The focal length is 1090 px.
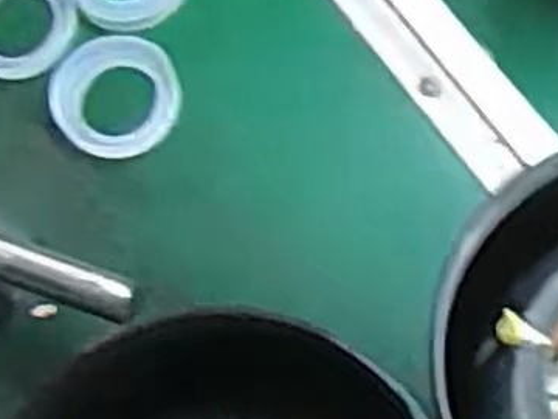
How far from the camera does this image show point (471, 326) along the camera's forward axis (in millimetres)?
316

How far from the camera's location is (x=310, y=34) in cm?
53.7

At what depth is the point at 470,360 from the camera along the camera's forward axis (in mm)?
313

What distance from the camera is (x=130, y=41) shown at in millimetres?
530

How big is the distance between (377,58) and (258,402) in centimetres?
25.5

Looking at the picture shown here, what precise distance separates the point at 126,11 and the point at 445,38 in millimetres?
154

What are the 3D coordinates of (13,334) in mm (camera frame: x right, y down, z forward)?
(-116, 55, 490)

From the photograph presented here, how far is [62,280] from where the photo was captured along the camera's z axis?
0.432 m

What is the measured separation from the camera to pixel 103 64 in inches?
20.83

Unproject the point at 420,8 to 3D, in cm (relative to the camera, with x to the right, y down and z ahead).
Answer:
(6.8, -9.6, 51.9)

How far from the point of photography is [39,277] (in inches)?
17.05

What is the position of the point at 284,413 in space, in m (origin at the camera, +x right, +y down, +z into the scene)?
(0.002, 0.058, 0.308)

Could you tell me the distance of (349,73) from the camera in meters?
0.526

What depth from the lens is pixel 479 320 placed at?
1.039ft
